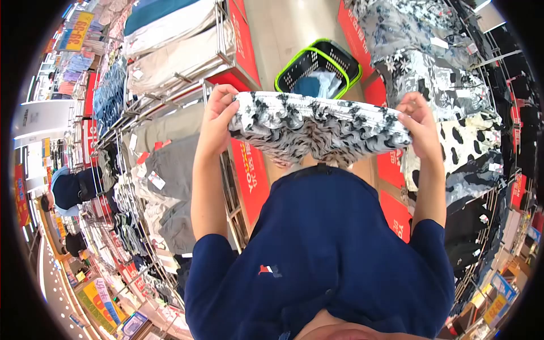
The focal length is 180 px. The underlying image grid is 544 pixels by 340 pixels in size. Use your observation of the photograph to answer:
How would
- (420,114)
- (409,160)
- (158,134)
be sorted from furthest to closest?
(158,134) > (409,160) > (420,114)

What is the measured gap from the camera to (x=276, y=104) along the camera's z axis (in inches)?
11.44

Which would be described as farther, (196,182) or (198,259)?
(196,182)

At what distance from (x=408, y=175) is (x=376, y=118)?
0.54 meters

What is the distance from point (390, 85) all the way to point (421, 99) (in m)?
0.54

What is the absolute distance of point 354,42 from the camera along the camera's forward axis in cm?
96.6

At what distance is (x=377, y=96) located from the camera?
98.4cm

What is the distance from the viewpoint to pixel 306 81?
3.981 feet

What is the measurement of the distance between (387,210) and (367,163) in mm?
451

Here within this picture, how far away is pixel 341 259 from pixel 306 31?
191.5 cm

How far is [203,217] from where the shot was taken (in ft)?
1.09

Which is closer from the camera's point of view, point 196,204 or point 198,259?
point 198,259

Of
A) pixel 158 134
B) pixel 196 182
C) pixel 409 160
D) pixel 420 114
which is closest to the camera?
pixel 420 114

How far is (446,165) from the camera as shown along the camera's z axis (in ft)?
1.70

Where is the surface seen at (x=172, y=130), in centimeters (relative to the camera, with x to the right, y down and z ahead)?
(-57.0, -21.3, 75.5)

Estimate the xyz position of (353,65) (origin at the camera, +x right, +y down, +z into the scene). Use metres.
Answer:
(0.463, -0.691, 0.919)

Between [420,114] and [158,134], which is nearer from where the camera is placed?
[420,114]

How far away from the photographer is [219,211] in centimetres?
35.8

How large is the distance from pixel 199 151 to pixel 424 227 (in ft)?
1.51

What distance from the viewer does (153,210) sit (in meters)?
0.79

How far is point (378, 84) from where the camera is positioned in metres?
0.93

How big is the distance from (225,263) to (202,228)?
131 millimetres

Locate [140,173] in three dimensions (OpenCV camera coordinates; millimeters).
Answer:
(-820, 10, 764)
